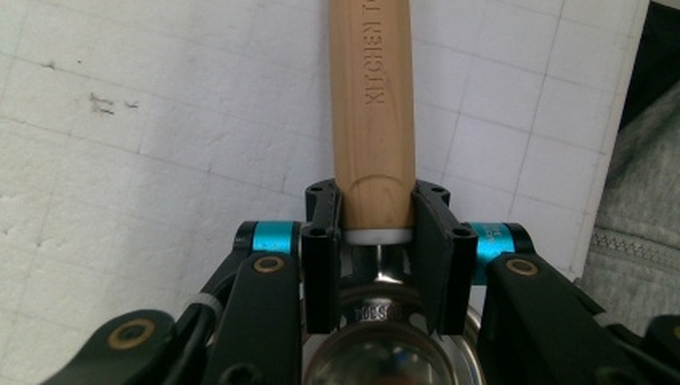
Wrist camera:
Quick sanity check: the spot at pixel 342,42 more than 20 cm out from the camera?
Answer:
nope
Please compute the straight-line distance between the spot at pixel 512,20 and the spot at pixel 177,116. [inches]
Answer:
approx. 4.4 in
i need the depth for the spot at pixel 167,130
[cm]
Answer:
approx. 11.1 cm
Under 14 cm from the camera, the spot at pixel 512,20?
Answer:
yep
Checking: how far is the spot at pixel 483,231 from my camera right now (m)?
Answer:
approx. 0.074 m
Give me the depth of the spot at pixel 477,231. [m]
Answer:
approx. 0.074 m
